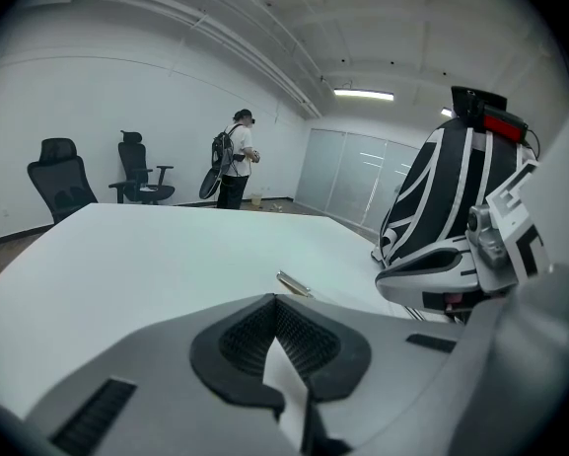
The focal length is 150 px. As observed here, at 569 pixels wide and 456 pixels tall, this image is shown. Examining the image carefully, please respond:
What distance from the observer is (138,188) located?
1.143 metres

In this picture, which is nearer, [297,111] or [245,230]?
[245,230]

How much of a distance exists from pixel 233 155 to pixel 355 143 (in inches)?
129.34

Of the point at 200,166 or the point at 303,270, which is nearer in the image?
the point at 303,270

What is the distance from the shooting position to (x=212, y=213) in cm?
39.2

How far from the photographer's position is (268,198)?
13.124ft

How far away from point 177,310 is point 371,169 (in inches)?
166.44

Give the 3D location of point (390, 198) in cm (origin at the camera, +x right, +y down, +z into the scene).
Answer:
(259.3, -69.3, 321.9)

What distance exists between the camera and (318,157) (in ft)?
13.100

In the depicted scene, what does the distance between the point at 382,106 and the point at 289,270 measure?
469.1cm

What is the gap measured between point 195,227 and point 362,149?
4.226 m

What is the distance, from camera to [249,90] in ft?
7.039

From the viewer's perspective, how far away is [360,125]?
3.173 m

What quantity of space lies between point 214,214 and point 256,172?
314.0cm

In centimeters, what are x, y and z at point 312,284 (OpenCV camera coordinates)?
(4.6, 9.3, 23.3)

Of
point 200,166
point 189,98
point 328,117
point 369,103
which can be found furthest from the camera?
point 328,117

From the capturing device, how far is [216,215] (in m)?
0.388

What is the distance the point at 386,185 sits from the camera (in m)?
3.206

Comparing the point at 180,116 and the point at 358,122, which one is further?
the point at 358,122

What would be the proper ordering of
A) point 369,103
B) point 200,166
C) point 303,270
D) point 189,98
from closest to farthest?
point 303,270 < point 189,98 < point 200,166 < point 369,103

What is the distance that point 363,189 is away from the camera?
11.581 ft

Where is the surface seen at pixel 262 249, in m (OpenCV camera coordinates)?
(-0.044, 0.043, 0.297)

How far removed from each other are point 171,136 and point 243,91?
1.581 m
